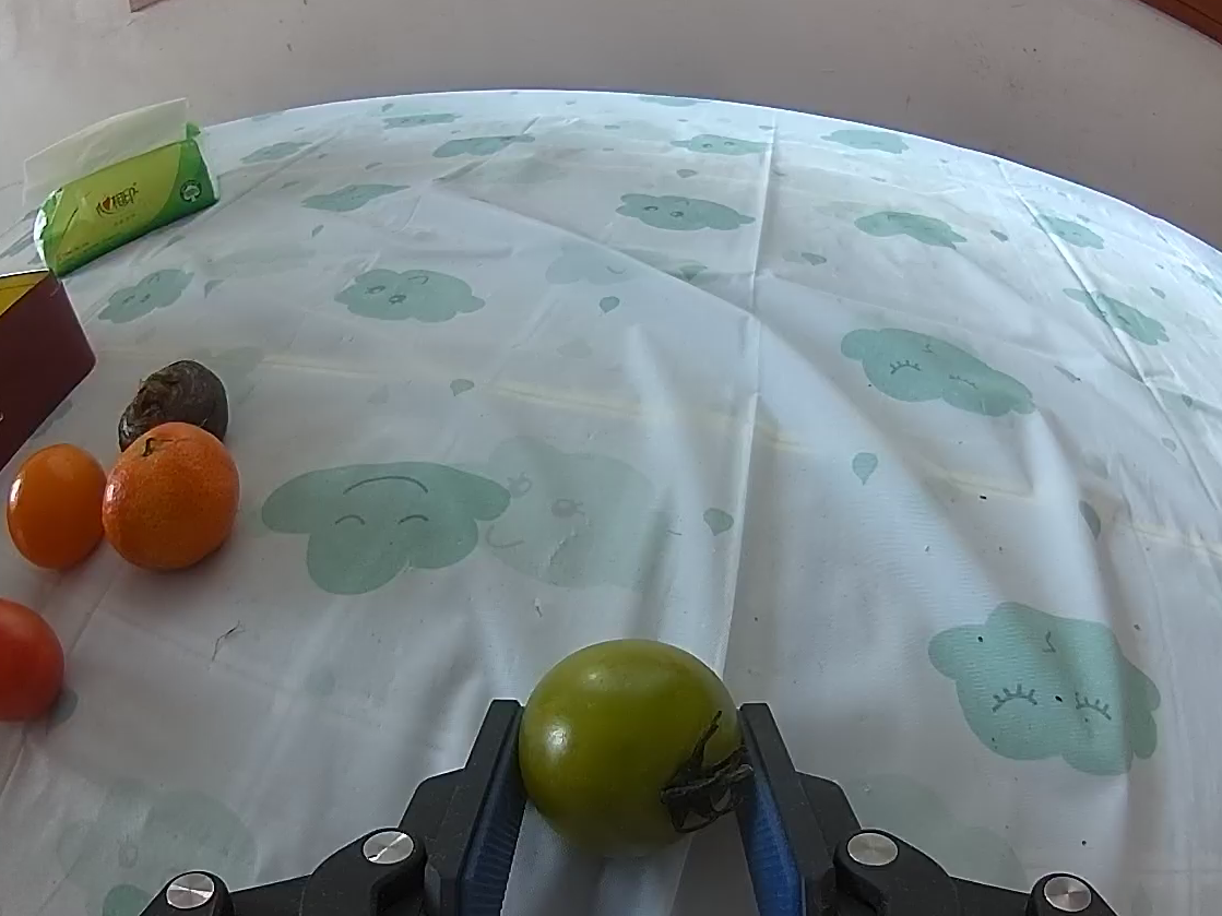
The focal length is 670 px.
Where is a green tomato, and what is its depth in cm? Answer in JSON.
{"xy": [623, 739], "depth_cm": 9.8}
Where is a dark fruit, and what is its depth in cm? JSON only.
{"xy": [173, 400], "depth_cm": 16.8}
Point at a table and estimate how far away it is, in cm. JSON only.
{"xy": [841, 461], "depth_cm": 17.7}
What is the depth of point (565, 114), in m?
0.43
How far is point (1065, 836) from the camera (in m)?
0.11
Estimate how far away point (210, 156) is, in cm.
43.9
